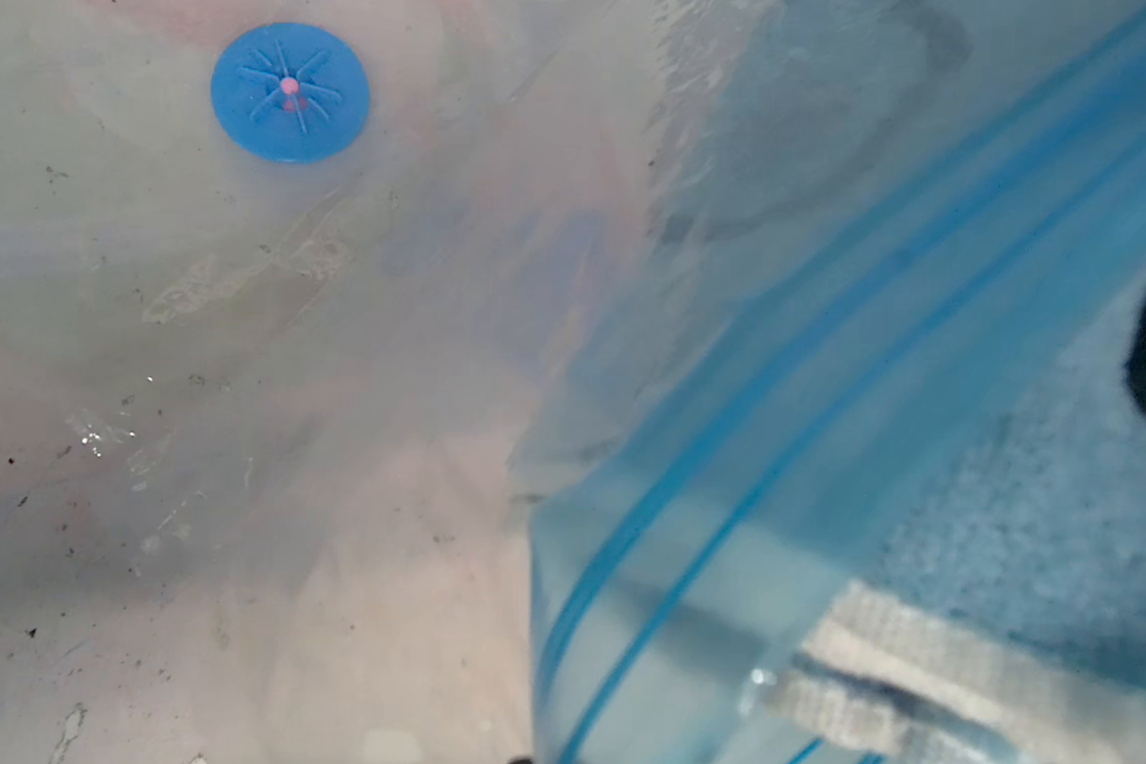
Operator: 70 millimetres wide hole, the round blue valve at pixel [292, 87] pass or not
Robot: yes
